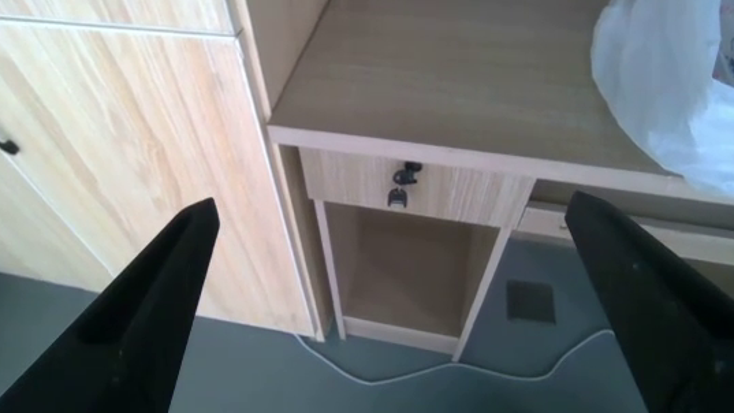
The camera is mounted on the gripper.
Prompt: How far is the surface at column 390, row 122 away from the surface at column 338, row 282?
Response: 43 cm

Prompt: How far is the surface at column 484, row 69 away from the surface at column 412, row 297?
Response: 58 cm

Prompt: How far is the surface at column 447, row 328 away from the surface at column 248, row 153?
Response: 62 cm

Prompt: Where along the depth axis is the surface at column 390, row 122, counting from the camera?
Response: 54 cm

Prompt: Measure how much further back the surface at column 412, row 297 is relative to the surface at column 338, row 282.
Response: 15 cm

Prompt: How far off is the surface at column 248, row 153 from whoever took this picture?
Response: 58 cm

